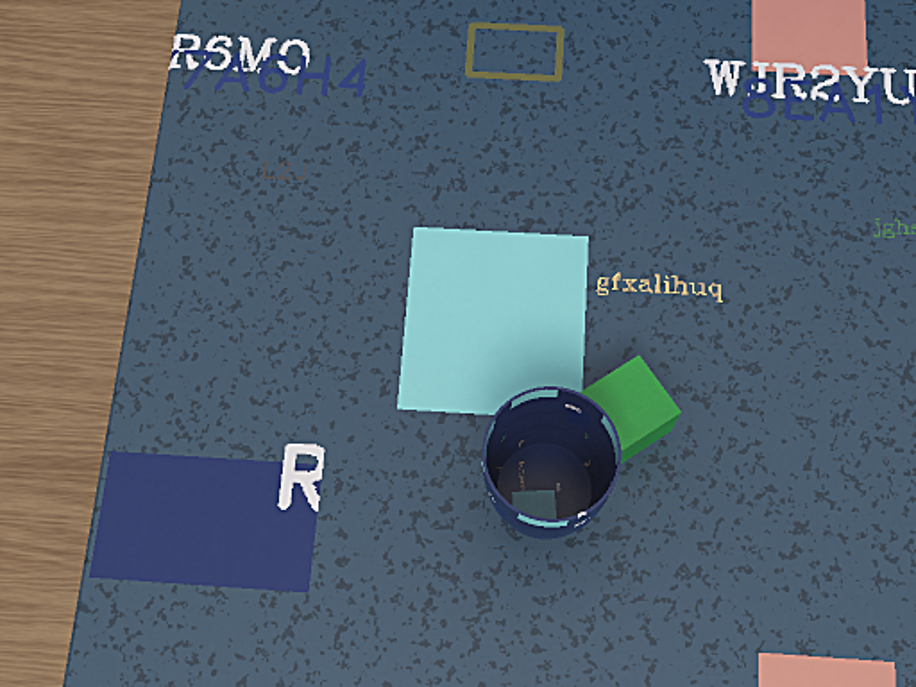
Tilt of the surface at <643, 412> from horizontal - 0 degrees
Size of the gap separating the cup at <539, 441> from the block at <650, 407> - 0.6 cm
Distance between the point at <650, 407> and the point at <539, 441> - 5.0 cm
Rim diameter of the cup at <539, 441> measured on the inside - 4.9 cm
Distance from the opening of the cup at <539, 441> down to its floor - 6.2 cm
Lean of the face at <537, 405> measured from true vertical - 1 degree
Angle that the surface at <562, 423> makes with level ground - 85 degrees
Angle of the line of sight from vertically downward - 19 degrees
